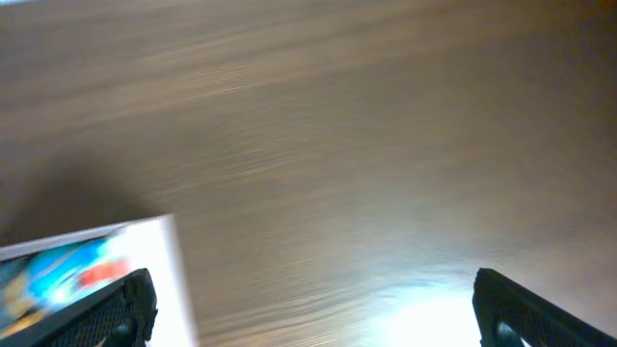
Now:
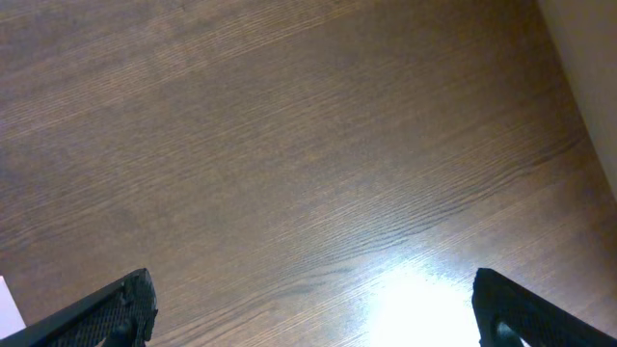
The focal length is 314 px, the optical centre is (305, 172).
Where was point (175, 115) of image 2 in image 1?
[330, 102]
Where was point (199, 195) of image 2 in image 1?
[338, 178]
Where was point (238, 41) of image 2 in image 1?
[394, 46]
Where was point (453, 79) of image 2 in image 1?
[588, 112]
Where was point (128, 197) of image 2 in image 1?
[277, 168]
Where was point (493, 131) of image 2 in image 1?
out of view
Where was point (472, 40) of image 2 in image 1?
[614, 77]
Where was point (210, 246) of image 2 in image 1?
[340, 227]
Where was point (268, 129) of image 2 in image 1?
[409, 129]
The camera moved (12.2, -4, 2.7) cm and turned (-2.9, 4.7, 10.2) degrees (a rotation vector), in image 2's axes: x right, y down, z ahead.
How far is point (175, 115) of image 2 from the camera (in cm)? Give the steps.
Same point in image 1: (330, 102)
Lens distortion: small
Without the rotation = (330, 102) rotated by (2.9, -4.7, -10.2) degrees = (290, 84)
Parallax in x = 290 - 175 = 115 px
Pixels from centre = 290 - 305 = -15 px
Depth = (focal length * move right - pixels from centre * move ahead) / parallax = (314 * 12.2 - (-15) * 2.7) / 115 = (3830.8 - (-40.5)) / 115 = 3871.3 / 115 = 33.7 cm
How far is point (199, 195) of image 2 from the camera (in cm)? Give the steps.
Same point in image 1: (338, 178)
Lens distortion: small
Without the rotation = (338, 178) rotated by (2.9, -4.7, -10.2) degrees = (311, 159)
Parallax in x = 311 - 199 = 112 px
Pixels from centre = 311 - 305 = 6 px
Depth = (focal length * move right - pixels from centre * move ahead) / parallax = (314 * 12.2 - 6 * 2.7) / 112 = (3830.8 - 16.2) / 112 = 3814.6 / 112 = 34.1 cm
